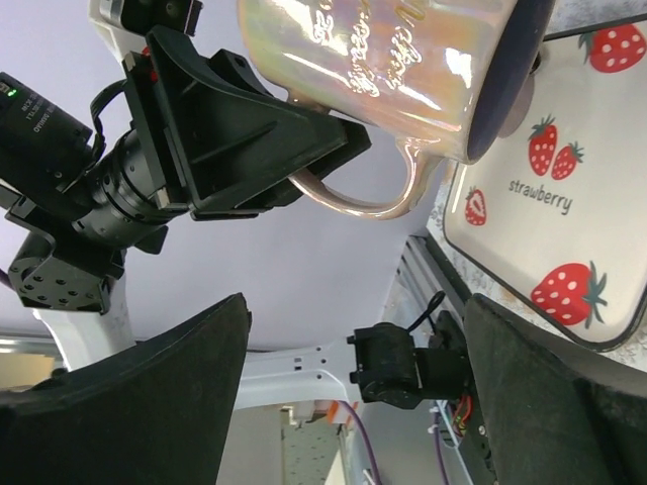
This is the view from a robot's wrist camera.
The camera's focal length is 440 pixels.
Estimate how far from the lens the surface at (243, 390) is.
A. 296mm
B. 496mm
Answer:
B. 496mm
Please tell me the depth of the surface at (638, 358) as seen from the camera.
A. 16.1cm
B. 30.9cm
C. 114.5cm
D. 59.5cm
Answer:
B. 30.9cm
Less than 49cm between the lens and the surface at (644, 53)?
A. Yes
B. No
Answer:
A. Yes
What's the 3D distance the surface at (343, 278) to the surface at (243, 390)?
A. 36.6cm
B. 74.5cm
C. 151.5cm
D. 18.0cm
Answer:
A. 36.6cm
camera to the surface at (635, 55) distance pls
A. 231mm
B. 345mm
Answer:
B. 345mm
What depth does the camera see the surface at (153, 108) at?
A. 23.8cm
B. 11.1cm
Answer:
A. 23.8cm
